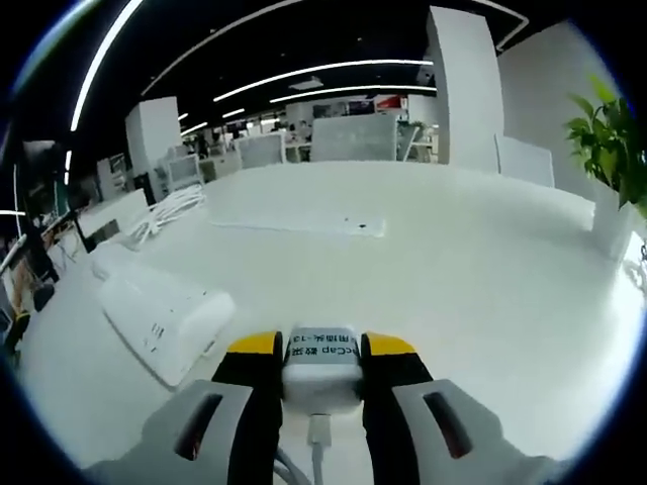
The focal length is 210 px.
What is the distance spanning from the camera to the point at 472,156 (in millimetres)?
1995

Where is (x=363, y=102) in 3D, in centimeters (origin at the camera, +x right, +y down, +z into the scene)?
(84.9, -294.2, 375.0)

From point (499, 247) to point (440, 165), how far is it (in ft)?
1.839

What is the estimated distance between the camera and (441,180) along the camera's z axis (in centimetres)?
47.5

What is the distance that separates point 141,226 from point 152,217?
0.127 ft

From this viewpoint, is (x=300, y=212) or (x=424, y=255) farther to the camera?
(x=300, y=212)

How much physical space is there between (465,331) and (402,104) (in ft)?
15.682

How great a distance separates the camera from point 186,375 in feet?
0.362

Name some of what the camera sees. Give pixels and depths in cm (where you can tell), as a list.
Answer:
- white charger (321, 376): 7.1 cm
- potted plant (610, 152)
- cable (318, 434)
- flat white sheet (298, 222): 31.8 cm
- power strip (162, 313): 12.7 cm

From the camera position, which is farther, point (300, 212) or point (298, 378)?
point (300, 212)

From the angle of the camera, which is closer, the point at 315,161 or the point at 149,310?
the point at 149,310

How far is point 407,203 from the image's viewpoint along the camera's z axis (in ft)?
1.145

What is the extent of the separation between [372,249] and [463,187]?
0.368 metres

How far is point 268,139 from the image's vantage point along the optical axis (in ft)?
5.593

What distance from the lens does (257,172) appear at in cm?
78.9

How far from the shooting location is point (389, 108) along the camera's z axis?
367.0 centimetres

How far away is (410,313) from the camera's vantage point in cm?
15.2

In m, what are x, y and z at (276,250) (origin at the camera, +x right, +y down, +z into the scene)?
(-0.056, 0.010, 0.254)
